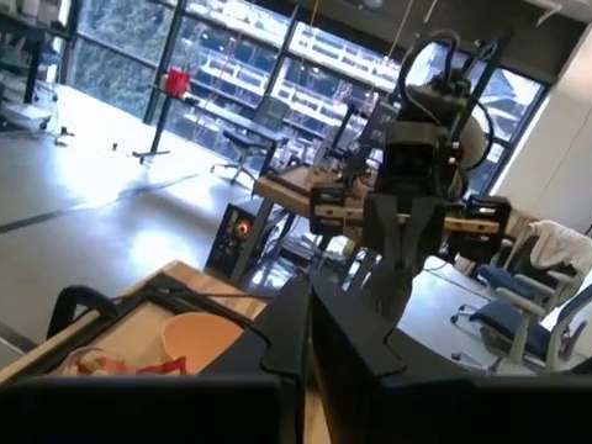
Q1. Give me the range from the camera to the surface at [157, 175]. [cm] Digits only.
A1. 405

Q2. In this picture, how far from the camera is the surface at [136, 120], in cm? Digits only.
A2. 493

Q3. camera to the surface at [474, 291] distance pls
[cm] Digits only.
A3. 421

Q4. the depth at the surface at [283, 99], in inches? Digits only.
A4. 183

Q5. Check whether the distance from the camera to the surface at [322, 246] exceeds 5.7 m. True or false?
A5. false

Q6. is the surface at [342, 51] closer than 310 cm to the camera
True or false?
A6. false

